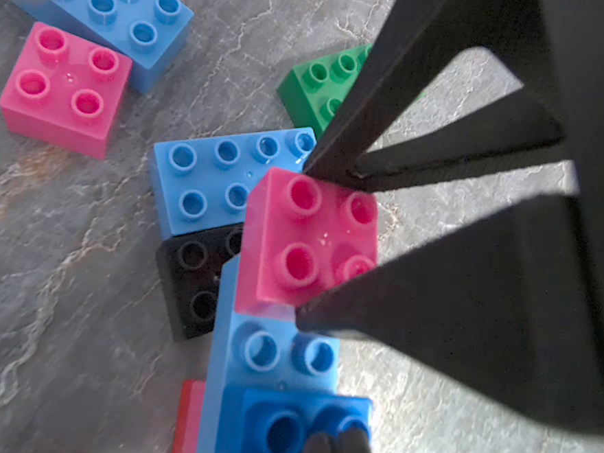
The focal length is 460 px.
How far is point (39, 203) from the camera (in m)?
0.159
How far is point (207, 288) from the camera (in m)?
0.157
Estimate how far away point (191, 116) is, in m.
0.192
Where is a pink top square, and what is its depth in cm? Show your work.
Position in the image: (311, 224)
Edges: (243, 239), (376, 256)
Span in the image = √((376 − 243)² + (256 − 239)²) = 134 px
Actual span ≈ 3.2 cm
Distance from the camera = focal length × actual span ÷ span in the image = 460 × 3.2 ÷ 134 = 11.0 cm
